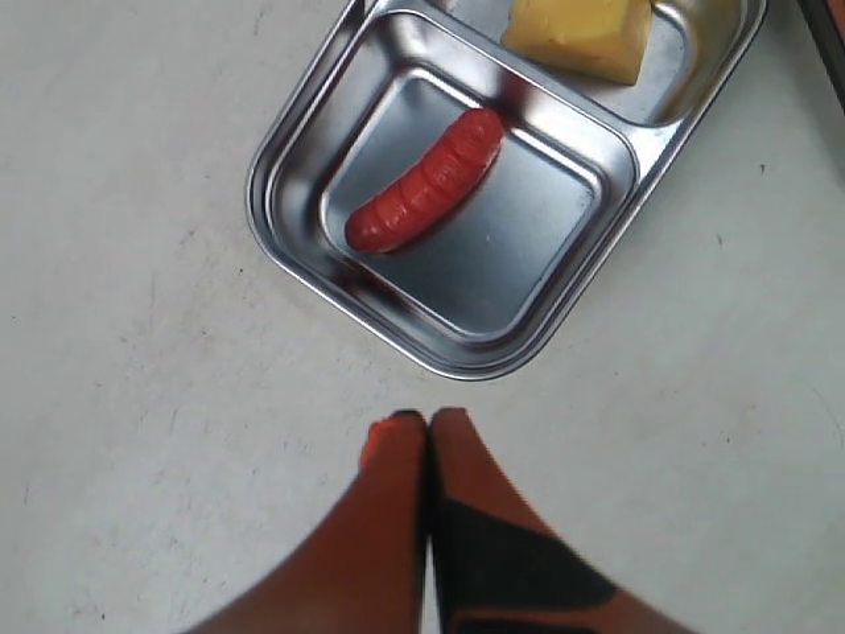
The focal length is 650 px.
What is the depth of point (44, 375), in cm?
35.5
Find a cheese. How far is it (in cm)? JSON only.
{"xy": [597, 38], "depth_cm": 28.6}
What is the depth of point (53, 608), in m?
0.349
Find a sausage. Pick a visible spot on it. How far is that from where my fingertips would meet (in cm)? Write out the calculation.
Where the fingertips would meet: pixel (430, 460), depth ≈ 12.0 cm
Sausage: pixel (432, 188), depth ≈ 30.4 cm
Ahead = object depth - fingertip depth = 30.4 - 12.0 = 18.4 cm
Right of the fingertips ≈ 0.4 cm
Down from the fingertips ≈ -7.8 cm
Total distance = sqrt(ahead^2 + right^2 + down^2) = sqrt(18.4^2 + 0.4^2 + (-7.8)^2) = 20.0 cm
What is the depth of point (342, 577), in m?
0.067
